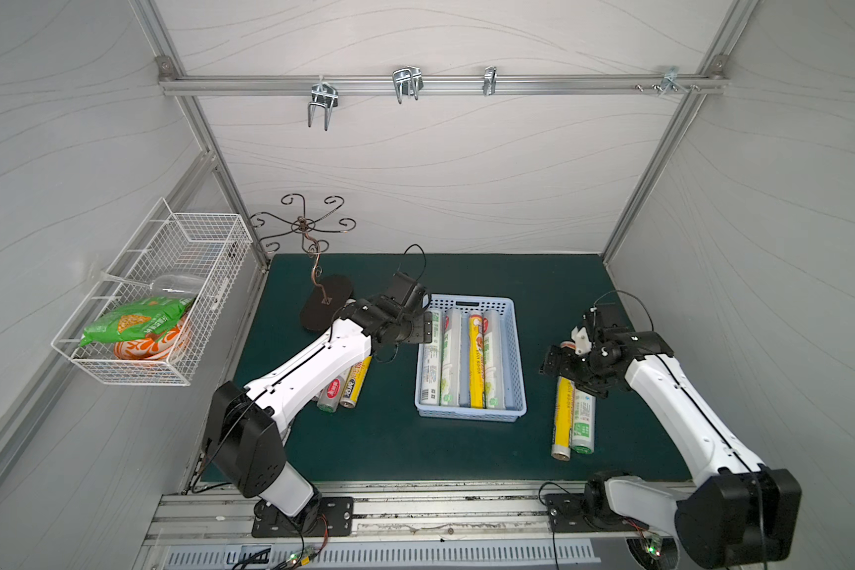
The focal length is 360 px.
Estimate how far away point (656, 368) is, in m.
0.526
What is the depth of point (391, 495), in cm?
77.8
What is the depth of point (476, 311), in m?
1.052
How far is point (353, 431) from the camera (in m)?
0.881
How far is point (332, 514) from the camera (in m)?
0.744
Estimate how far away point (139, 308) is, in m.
0.586
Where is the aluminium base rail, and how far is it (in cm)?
(377, 518), 75.6 cm
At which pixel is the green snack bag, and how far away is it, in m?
(151, 319), 0.554 m
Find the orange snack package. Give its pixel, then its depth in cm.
(157, 347), 63.6 cm
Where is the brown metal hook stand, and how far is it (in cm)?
(322, 218), 88.2 cm
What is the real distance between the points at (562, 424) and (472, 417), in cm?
20.8
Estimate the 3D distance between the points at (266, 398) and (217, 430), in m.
0.073
